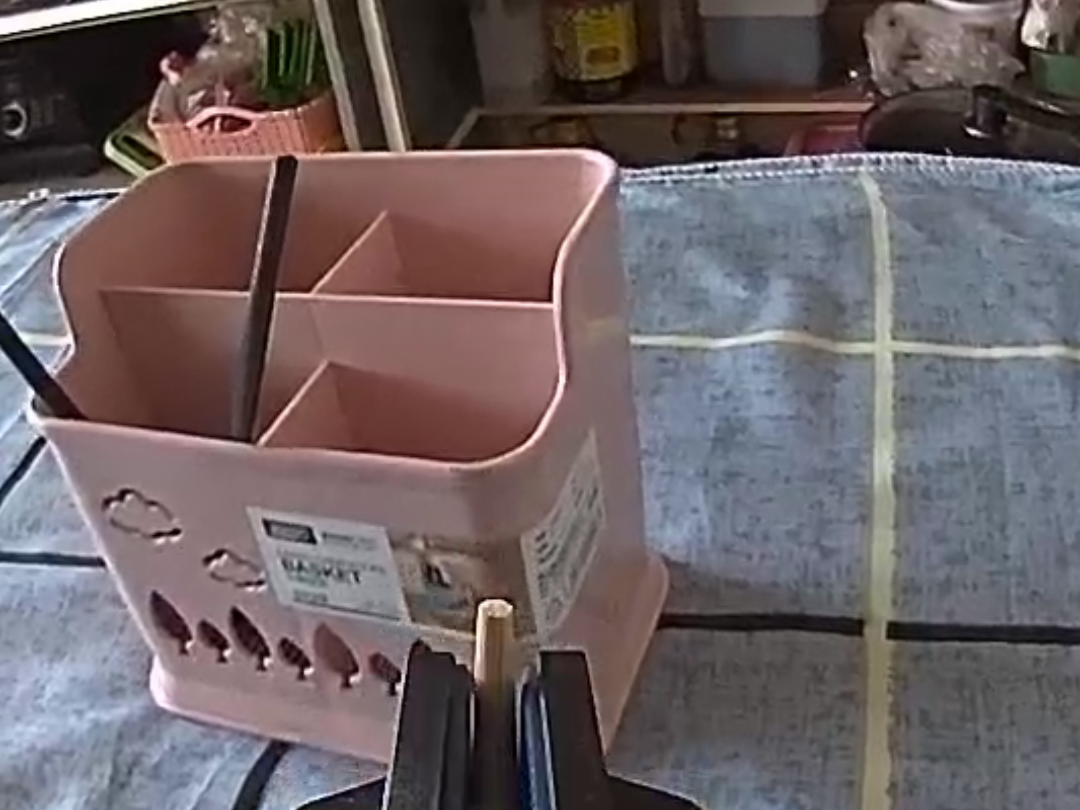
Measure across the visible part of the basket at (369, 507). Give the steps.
Real size ≈ 15.2 cm
Edges: (69, 486), (632, 417)
Apparent size = √((632 − 69)² + (486 − 417)²) = 567 px
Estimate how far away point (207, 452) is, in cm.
29.6
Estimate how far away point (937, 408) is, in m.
0.43
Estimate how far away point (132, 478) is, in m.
0.32
